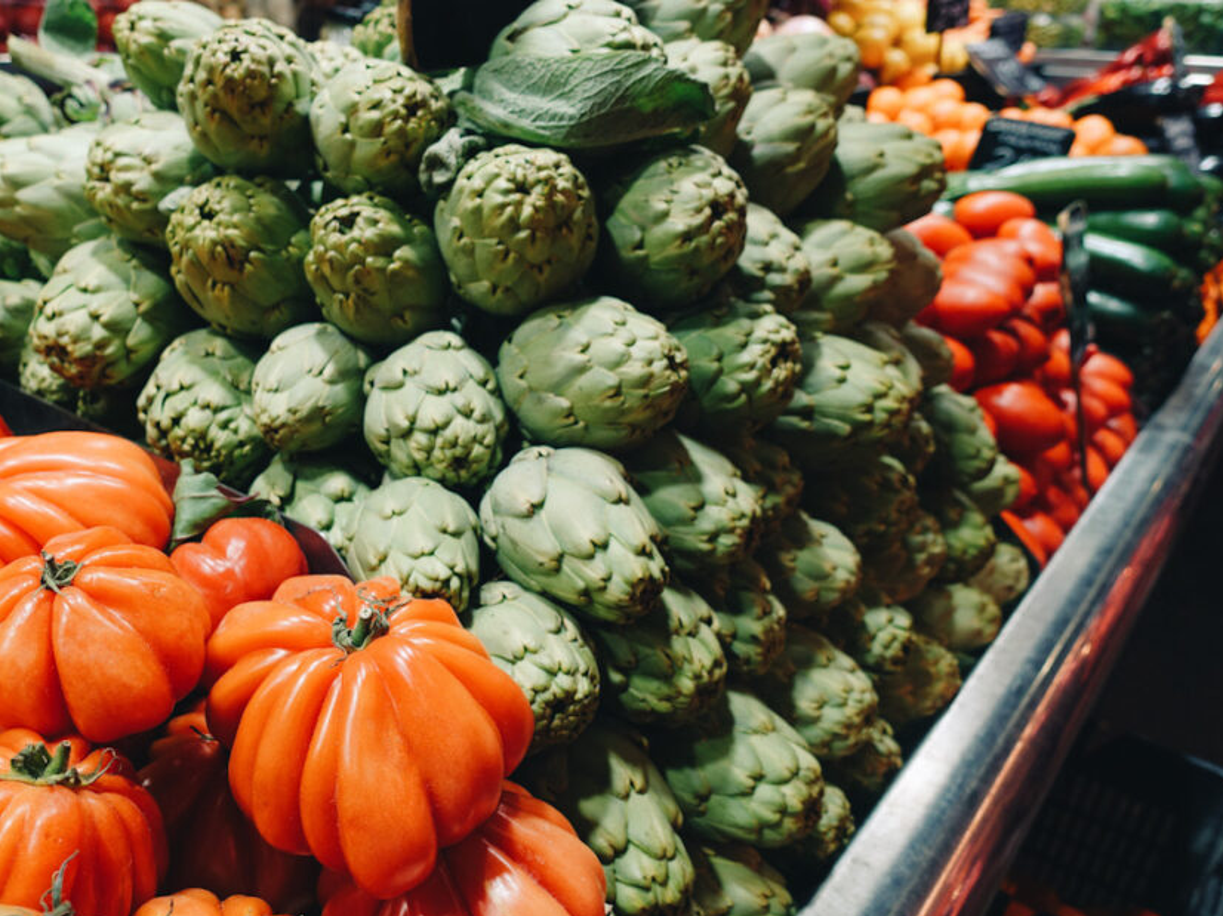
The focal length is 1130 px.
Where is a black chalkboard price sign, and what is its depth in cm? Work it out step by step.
Pixel: (1017, 142)
Endpoints: (976, 147), (1074, 136)
Size in the image = √((1074 − 976)² + (147 − 136)²) = 99 px
Real size ≈ 11.1 cm
Depth = focal length × real size ÷ size in the image = 1130 × 11.1 ÷ 99 = 126.7 cm
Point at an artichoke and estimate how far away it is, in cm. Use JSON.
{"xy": [619, 820], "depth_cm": 57.0}
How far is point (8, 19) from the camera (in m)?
1.823
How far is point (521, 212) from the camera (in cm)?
55.4
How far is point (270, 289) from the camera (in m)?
0.613
